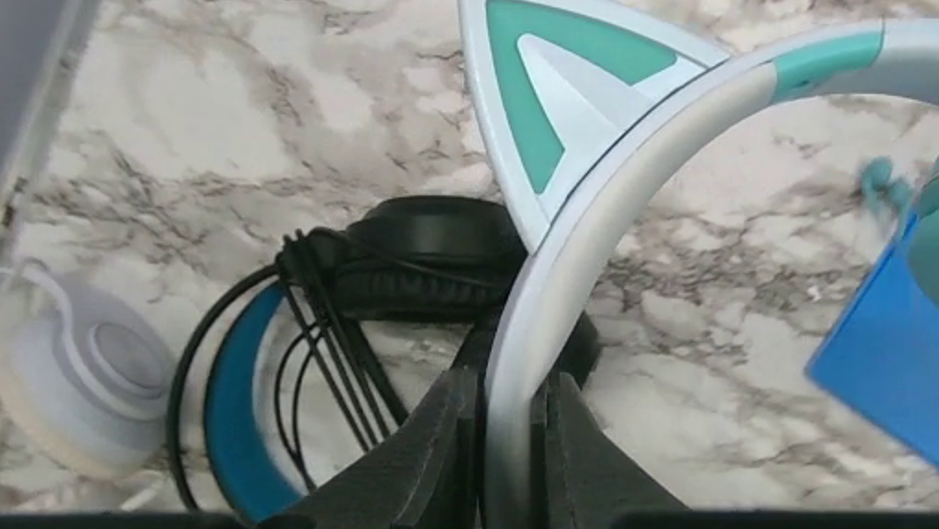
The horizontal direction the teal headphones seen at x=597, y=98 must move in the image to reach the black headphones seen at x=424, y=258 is left.
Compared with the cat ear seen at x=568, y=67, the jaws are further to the left in the image.
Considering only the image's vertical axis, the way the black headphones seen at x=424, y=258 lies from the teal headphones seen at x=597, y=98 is down.
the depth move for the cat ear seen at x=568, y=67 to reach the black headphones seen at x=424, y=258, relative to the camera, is farther
